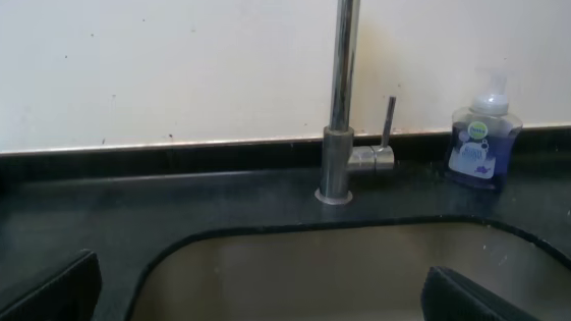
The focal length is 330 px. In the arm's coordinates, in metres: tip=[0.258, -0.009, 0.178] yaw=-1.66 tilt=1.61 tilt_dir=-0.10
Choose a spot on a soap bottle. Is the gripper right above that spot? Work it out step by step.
Soap bottle: at (484, 141)
Where the gripper would land: below the picture
Gap right in the picture: about 0.278 m
Gap up in the picture: about 0.327 m
Picture right, in the arm's axes = (cos(yaw), sin(yaw)) = (cos(-1.66), sin(-1.66)) = (-0.089, -0.996)
Picture up, in the arm's axes = (-sin(yaw), cos(yaw)) = (0.996, -0.089)
Move = gap right * picture right + gap up * picture up = 0.278 * (-0.089, -0.996) + 0.327 * (0.996, -0.089) = (0.301, -0.306) m
Goal = tip + move = (0.258, -0.009) + (0.301, -0.306) = (0.559, -0.315) m
Distance to move = sqrt(0.301^2 + (-0.306)^2) = 0.429 m
Lined up (within 0.02 m)? 0.429 >= 0.02, so no
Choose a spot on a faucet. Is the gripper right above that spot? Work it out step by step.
Faucet: at (344, 85)
Where the gripper would land: below the picture
Gap right in the picture: about 0.088 m
Gap up in the picture: about 0.300 m
Picture right, in the arm's axes = (cos(yaw), sin(yaw)) = (cos(-1.66), sin(-1.66)) = (-0.089, -0.996)
Picture up, in the arm's axes = (-sin(yaw), cos(yaw)) = (0.996, -0.089)
Move = gap right * picture right + gap up * picture up = 0.088 * (-0.089, -0.996) + 0.300 * (0.996, -0.089) = (0.291, -0.114) m
Goal = tip + move = (0.258, -0.009) + (0.291, -0.114) = (0.549, -0.123) m
Distance to move = sqrt(0.291^2 + (-0.114)^2) = 0.313 m
Lined up (within 0.02 m)? 0.313 >= 0.02, so no
